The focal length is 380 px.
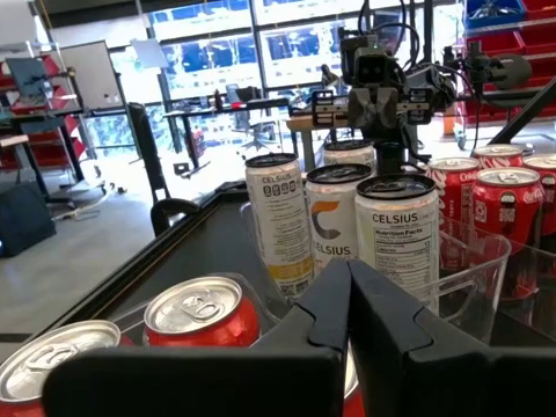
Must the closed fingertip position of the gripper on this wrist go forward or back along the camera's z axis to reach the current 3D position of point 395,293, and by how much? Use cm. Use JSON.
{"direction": "back", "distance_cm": 3.0}

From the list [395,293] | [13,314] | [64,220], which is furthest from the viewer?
[64,220]

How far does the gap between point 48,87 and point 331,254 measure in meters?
3.957

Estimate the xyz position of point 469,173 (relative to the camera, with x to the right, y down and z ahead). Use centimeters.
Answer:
(20.2, -3.7, 37.7)

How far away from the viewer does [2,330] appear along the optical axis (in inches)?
83.15

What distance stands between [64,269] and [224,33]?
2.882 meters

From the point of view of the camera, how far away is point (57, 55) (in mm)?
3630

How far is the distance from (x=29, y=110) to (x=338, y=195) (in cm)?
403.2

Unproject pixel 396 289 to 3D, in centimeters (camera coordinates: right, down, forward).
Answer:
(2.6, 1.8, 8.0)

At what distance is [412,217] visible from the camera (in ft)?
0.883

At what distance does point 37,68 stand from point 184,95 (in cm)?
139.8

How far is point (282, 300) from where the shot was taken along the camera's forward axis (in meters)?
0.425

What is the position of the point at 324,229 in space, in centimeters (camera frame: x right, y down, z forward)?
(4.3, 1.9, 33.7)

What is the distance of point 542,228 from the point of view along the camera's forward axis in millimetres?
356

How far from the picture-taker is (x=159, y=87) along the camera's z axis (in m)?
4.275

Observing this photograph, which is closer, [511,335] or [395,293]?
[395,293]

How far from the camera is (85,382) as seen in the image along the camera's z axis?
37 mm

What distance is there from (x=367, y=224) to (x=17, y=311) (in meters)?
2.602

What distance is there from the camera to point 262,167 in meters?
0.401

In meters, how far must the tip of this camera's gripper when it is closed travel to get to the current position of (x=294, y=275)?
0.315

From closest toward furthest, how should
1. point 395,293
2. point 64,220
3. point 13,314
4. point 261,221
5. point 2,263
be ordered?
point 395,293 < point 261,221 < point 13,314 < point 2,263 < point 64,220

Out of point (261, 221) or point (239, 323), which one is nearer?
point (239, 323)

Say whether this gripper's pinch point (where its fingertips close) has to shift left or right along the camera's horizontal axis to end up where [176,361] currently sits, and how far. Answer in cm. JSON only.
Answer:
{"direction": "left", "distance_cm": 3.0}

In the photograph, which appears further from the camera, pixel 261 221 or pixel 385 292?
pixel 261 221

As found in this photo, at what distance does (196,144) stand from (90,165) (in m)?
1.236

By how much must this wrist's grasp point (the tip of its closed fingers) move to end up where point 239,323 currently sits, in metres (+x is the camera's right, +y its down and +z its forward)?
(-0.045, 0.054, 0.135)

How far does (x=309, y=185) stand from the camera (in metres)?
0.338
